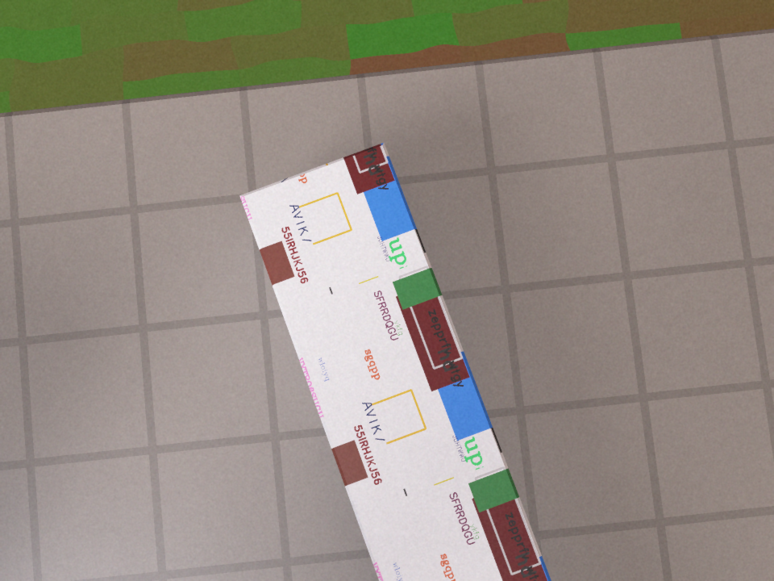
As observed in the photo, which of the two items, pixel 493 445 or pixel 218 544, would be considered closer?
pixel 493 445

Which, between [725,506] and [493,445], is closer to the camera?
[493,445]

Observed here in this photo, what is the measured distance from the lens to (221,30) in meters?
1.336

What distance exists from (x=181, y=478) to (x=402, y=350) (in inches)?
3.30

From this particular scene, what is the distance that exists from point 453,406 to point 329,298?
45 mm

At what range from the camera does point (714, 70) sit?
0.398 m

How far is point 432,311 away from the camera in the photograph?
35.2cm

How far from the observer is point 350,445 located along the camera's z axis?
34.7 centimetres

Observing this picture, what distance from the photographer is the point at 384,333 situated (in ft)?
1.152

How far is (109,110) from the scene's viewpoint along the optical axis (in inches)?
15.77

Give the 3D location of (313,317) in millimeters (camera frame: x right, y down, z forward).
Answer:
(-20, 7, 352)

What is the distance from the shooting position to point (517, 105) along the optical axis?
1.305ft

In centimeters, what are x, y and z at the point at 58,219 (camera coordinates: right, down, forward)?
(-10.2, -2.2, 39.6)

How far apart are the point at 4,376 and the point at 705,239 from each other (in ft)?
0.714

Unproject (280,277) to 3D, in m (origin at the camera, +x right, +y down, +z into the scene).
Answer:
(-0.029, -0.004, 0.354)

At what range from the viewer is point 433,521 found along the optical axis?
1.127 ft

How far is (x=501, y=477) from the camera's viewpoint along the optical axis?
345 mm

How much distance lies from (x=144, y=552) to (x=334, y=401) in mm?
81

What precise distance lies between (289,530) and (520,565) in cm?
7.6

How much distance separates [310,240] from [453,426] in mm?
65

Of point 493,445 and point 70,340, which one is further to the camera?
point 70,340
